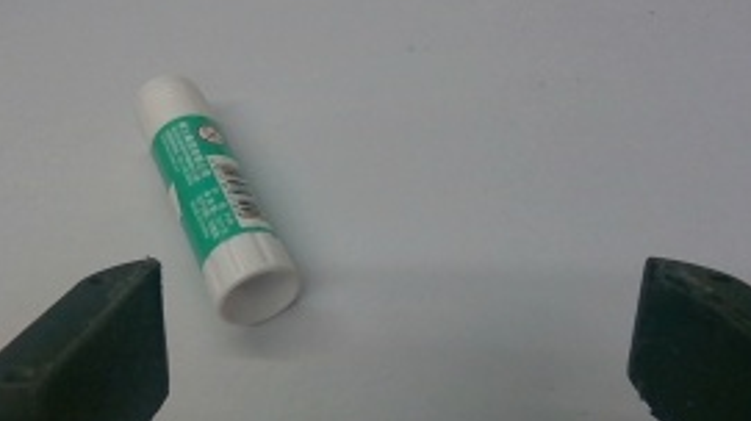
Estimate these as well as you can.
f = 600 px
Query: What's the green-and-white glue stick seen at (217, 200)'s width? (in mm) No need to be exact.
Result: Edge to edge, the green-and-white glue stick seen at (217, 200) spans 23 millimetres.
